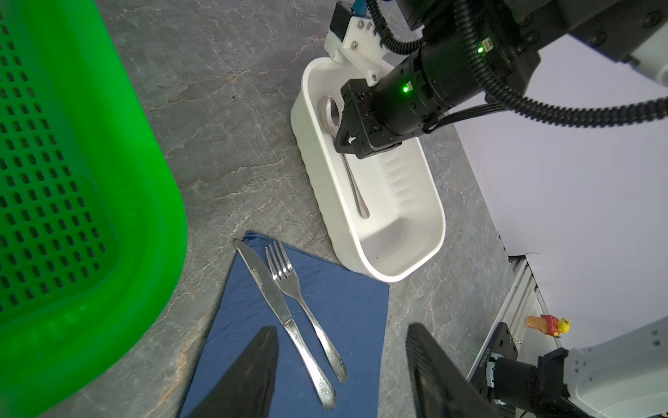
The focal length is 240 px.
Input: Turn this photo upside down. Is the gripper then to the right or left of the knife at (x=272, y=293)?
Output: left
Input: If the camera pans left, does the green perforated basket at (x=94, y=214) leave the frame later or earlier than whatever is at the centre right now?
Output: later
